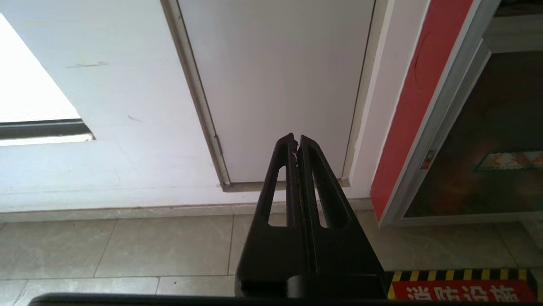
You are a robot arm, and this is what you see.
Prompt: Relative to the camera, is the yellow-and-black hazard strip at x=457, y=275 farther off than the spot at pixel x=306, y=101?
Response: Yes.

